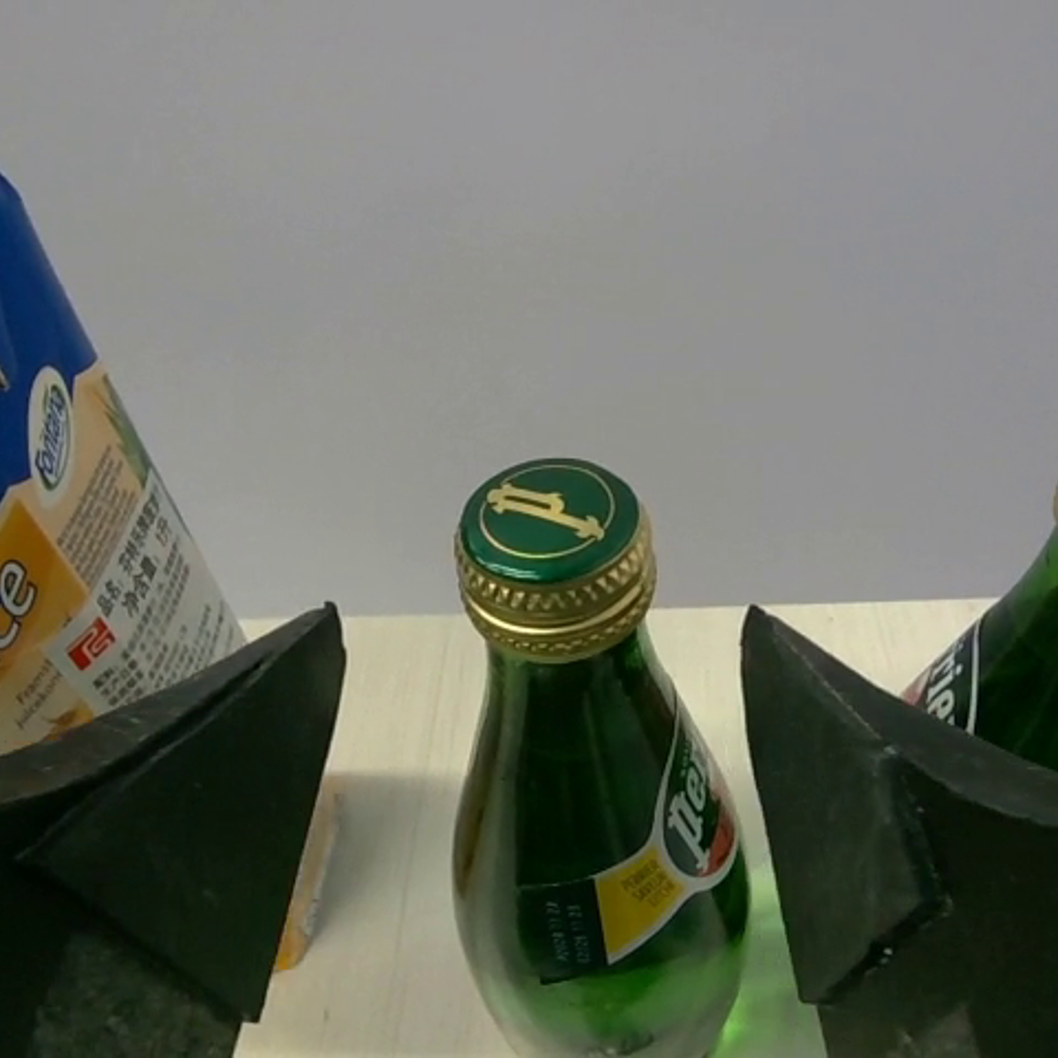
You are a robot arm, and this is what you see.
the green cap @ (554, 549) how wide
Best guess: 0.025 m.
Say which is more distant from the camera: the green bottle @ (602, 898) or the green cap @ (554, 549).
My answer is the green bottle.
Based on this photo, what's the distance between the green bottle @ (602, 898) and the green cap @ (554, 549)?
Best guess: 0.070 m.
